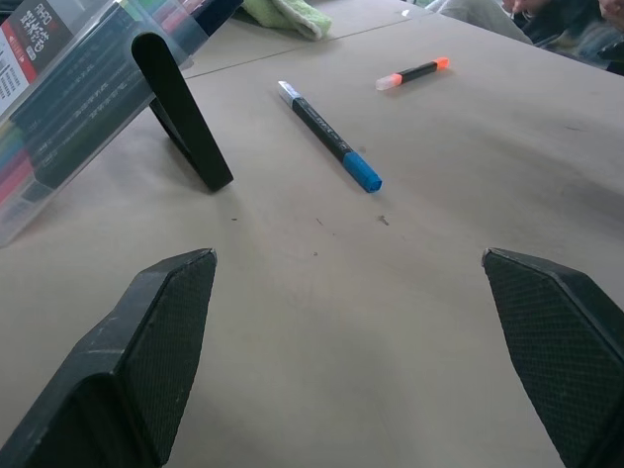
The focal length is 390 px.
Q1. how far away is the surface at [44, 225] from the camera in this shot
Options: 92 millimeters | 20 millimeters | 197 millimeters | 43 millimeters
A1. 197 millimeters

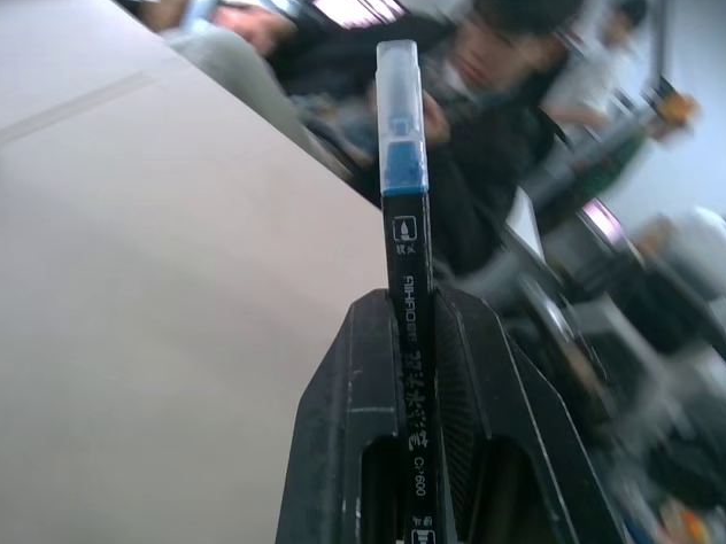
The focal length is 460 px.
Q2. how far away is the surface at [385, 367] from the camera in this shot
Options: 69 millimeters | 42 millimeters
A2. 69 millimeters

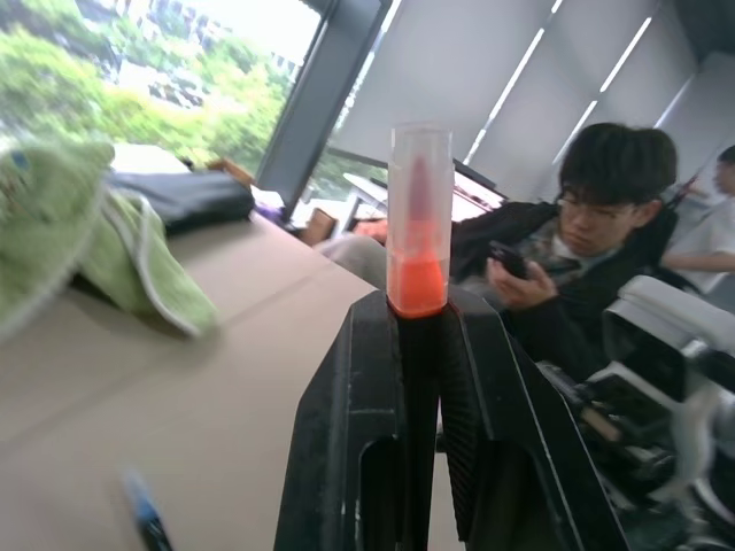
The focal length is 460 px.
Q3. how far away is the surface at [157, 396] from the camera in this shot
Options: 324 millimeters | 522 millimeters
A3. 324 millimeters

